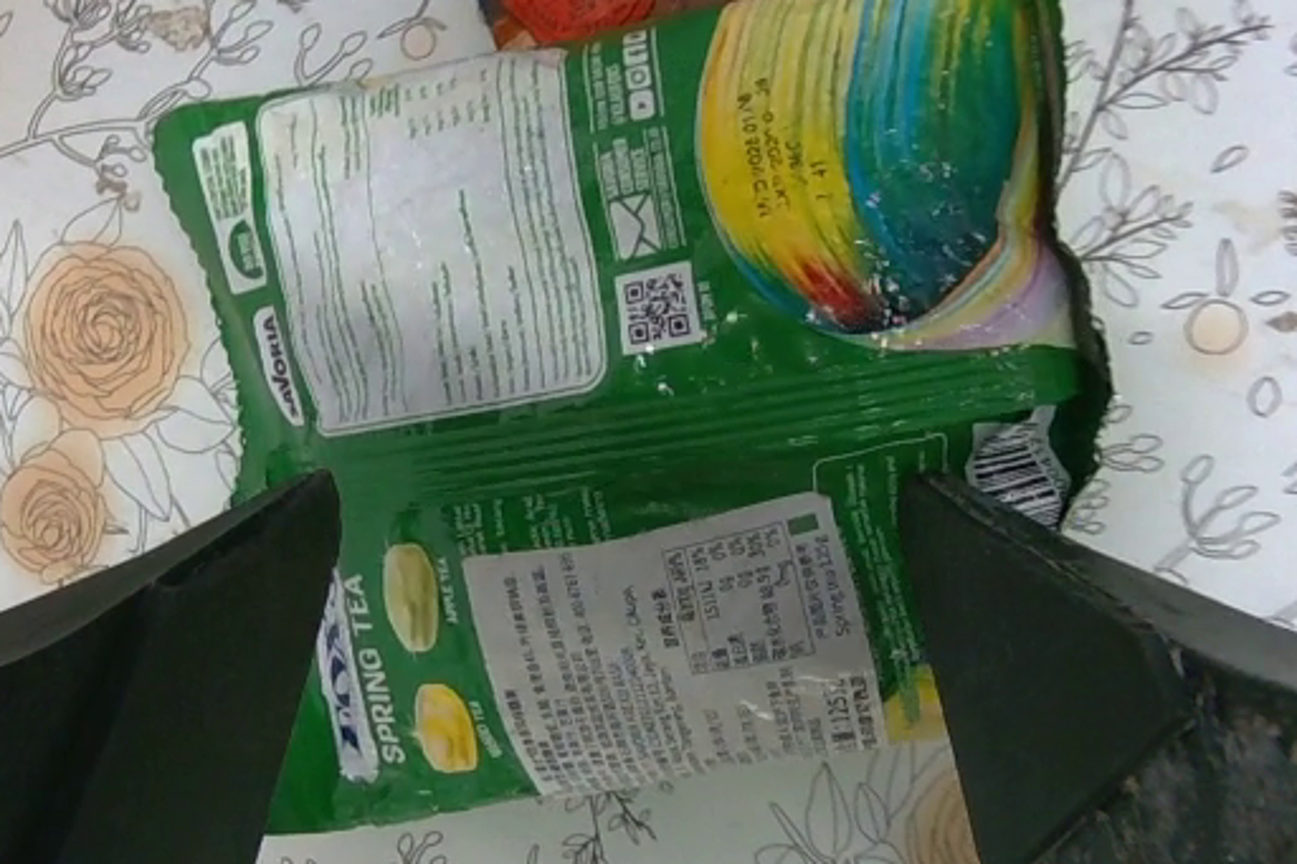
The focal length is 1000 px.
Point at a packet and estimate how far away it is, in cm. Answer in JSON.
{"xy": [619, 315], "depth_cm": 14.3}
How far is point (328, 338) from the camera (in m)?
0.157
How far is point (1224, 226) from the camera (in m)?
0.163
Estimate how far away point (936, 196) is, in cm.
13.3
